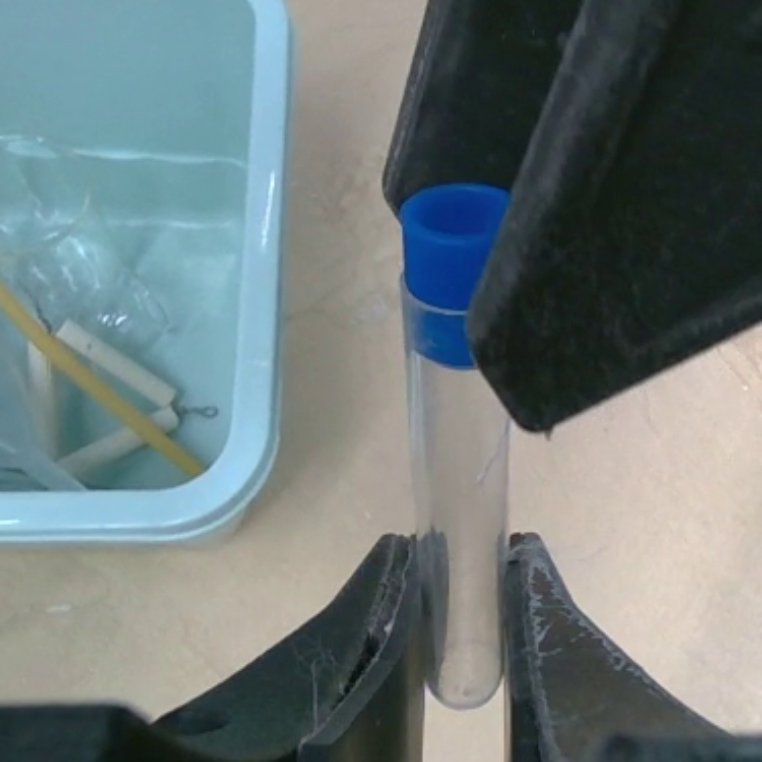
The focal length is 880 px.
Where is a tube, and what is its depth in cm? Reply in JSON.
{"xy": [450, 216], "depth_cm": 9.0}
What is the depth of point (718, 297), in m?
0.074
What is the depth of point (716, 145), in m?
0.067
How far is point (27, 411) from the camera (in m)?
0.351
